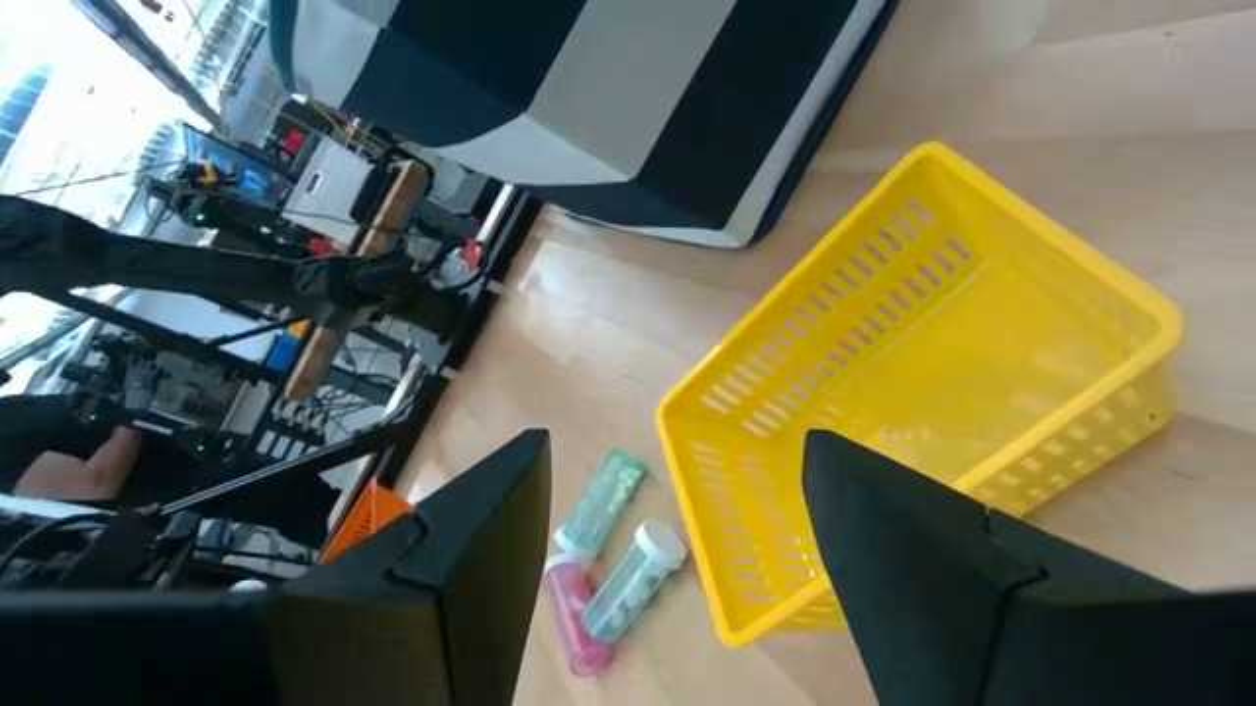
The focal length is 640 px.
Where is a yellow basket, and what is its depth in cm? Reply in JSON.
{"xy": [952, 340], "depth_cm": 24.7}
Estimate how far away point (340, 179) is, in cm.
207.4
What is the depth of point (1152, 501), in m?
0.178
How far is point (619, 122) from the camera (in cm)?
30.3
